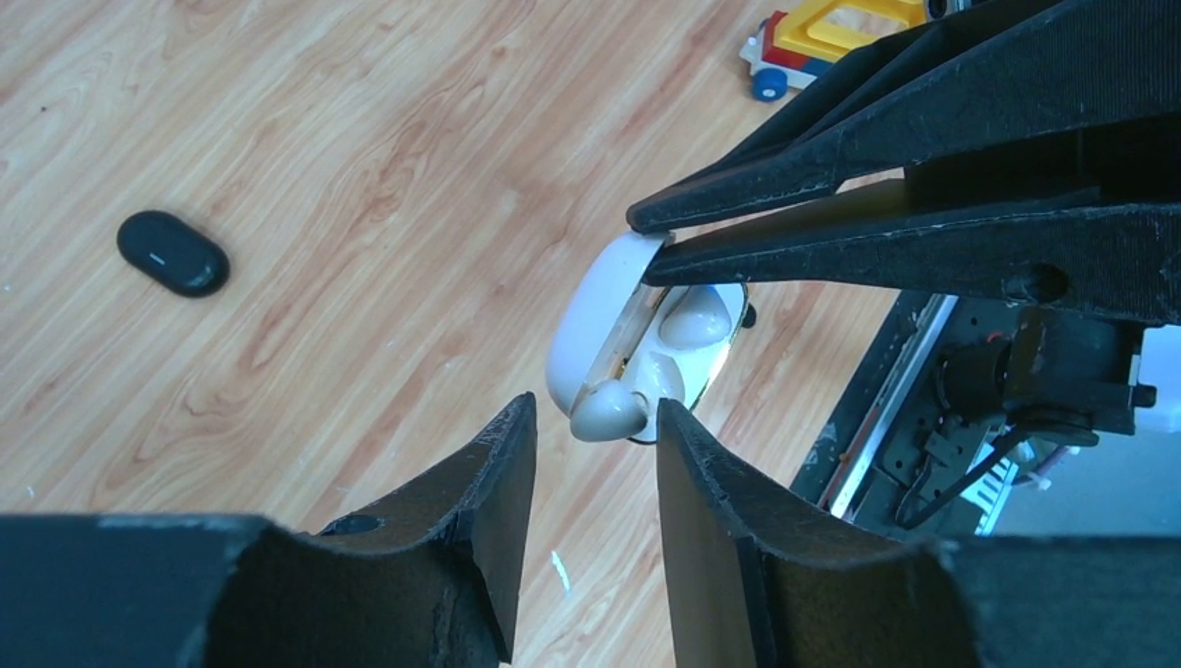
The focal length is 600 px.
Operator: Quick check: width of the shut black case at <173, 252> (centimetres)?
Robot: roughly 3.9 cm
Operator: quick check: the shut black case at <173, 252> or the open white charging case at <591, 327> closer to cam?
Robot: the open white charging case
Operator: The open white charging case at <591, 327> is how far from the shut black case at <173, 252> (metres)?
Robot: roughly 0.347 m
